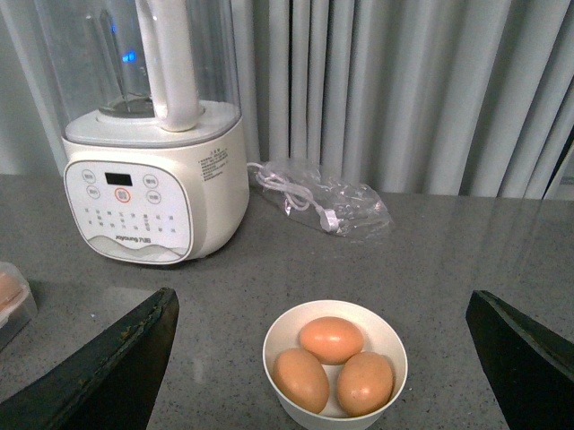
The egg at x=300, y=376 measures 5.1 centimetres across.
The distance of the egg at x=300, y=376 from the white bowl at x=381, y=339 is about 8.5 centimetres.
